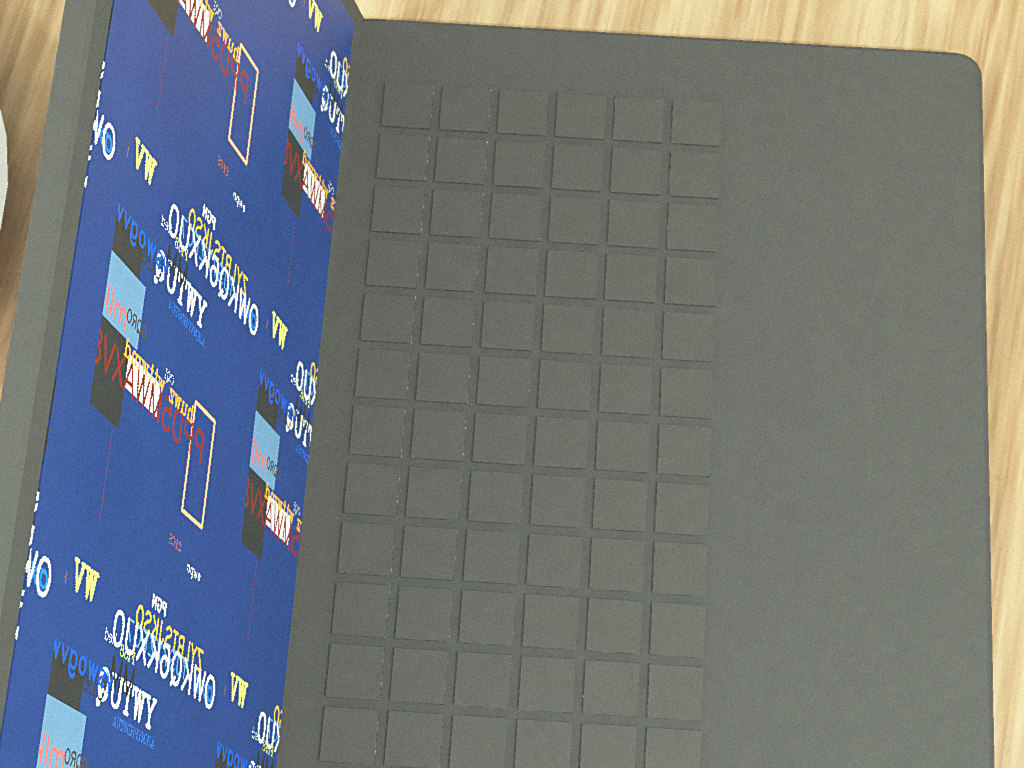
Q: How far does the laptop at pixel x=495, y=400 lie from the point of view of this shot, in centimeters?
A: 66.0
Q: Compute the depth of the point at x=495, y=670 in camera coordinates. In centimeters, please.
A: 62.9
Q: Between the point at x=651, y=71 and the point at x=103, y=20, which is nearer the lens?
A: point at x=103, y=20
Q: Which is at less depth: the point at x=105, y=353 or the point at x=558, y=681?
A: point at x=105, y=353
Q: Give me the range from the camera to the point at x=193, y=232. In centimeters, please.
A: 55.4
